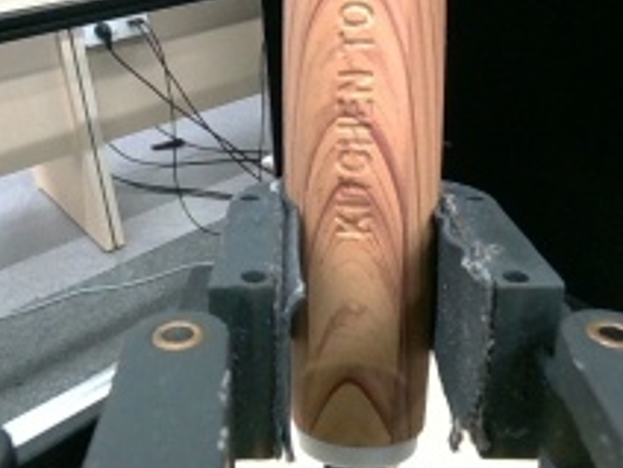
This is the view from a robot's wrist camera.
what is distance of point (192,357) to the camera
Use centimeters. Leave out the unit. 7
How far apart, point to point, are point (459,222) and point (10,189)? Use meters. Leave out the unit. 2.33
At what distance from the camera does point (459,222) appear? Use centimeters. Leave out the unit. 10
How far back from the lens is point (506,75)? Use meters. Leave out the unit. 0.76
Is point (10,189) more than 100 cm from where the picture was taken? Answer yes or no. yes
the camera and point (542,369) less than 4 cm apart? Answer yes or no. no
